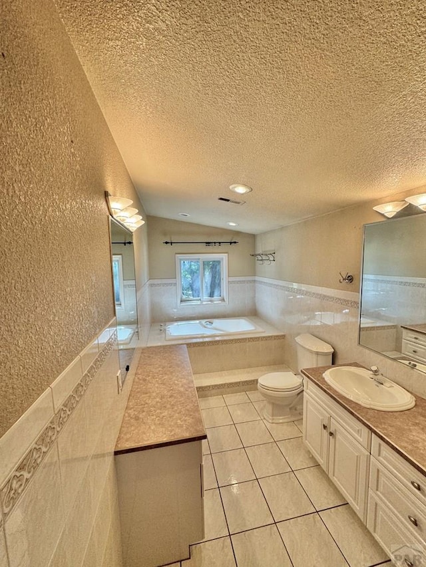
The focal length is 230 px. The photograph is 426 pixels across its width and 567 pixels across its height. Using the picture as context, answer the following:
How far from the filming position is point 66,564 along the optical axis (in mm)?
623

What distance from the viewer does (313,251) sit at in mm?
2699

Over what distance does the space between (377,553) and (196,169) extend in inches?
106

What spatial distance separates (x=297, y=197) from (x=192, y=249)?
101 inches

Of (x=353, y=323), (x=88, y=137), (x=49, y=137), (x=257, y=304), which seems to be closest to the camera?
(x=49, y=137)

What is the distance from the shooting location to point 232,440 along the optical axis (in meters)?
2.22

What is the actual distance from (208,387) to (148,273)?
6.90 ft

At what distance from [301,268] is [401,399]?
1730 mm

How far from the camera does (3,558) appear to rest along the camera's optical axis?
0.39 metres

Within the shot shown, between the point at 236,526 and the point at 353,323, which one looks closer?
the point at 236,526

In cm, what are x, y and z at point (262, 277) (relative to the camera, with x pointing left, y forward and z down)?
(-91, 418, -11)

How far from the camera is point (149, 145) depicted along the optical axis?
1406mm

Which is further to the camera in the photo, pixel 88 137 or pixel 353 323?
pixel 353 323

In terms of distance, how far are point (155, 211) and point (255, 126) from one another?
2.87 meters

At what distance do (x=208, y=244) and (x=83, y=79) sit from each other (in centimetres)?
346

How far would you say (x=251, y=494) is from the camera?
5.60 ft

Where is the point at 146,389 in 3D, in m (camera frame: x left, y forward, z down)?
(0.51, 1.75, 0.82)

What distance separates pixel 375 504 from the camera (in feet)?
4.33

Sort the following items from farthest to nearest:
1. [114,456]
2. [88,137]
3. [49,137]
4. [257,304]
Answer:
[257,304]
[114,456]
[88,137]
[49,137]

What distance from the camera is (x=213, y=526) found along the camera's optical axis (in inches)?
59.2

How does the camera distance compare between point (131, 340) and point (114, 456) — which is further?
point (131, 340)

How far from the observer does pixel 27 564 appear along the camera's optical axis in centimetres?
46

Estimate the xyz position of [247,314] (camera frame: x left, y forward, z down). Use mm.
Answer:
(-697, 4520, 624)
